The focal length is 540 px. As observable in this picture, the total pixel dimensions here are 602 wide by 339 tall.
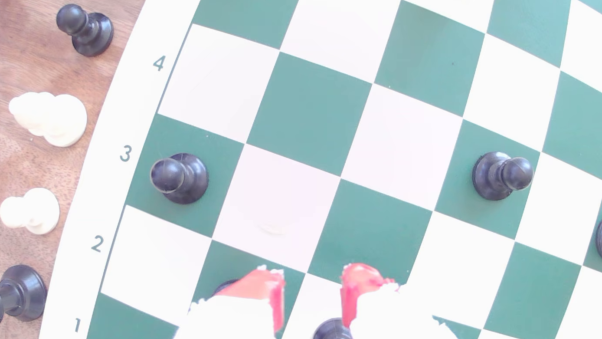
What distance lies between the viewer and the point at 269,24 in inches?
7.76

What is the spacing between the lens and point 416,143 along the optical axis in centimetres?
19.5

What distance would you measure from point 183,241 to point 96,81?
0.239ft

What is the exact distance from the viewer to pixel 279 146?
195mm

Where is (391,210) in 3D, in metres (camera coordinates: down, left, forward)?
(0.015, -0.033, 0.194)

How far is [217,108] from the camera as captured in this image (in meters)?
0.196

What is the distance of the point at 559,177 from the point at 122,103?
0.176 m

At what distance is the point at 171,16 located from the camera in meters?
0.197

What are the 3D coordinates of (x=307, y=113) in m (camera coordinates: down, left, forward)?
(-0.020, -0.002, 0.196)

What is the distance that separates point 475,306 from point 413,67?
0.312 feet

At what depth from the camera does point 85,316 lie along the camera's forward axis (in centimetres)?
19.1

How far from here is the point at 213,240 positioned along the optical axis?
19.4 centimetres

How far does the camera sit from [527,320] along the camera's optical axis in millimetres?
191

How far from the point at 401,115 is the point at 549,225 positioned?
76 millimetres

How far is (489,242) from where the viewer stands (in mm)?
193

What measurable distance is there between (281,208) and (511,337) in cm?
10.6

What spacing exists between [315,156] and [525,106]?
0.087 metres

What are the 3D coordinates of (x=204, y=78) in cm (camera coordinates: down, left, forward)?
(-3.4, 3.6, 19.6)
